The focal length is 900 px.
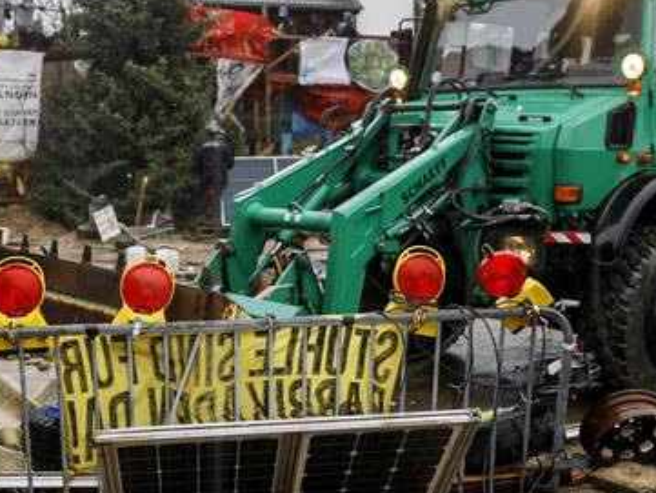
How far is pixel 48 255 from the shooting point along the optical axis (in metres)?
5.36

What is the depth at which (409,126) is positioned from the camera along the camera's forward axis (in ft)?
19.9

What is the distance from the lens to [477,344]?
803 centimetres

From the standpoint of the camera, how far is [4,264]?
11.5ft

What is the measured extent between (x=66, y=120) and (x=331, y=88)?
569 centimetres

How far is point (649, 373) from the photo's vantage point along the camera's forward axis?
225 inches

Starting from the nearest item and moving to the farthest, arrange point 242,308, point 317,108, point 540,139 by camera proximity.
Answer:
point 242,308
point 540,139
point 317,108

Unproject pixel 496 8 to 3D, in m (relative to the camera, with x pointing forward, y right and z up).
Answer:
(6.36, 1.21, 1.71)

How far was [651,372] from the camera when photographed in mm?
5725

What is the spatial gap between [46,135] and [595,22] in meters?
14.8

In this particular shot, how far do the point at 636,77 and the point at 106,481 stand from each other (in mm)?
4034

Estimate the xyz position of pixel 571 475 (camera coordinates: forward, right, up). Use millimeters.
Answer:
(4322, 1167, -1093)

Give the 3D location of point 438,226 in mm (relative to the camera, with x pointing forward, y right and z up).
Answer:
(5509, 681, 125)

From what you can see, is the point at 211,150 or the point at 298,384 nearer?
the point at 298,384

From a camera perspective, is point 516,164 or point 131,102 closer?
point 516,164

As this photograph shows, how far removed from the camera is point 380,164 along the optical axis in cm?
625

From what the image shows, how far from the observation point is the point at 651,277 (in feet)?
18.6

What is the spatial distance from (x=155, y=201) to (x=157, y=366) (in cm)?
1424

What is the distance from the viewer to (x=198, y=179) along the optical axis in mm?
17316

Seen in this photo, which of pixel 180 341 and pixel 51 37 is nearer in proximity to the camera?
pixel 180 341

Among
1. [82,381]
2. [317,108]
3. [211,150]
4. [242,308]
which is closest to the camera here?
[82,381]

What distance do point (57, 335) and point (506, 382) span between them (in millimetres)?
3588

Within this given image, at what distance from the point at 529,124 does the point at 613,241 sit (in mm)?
892
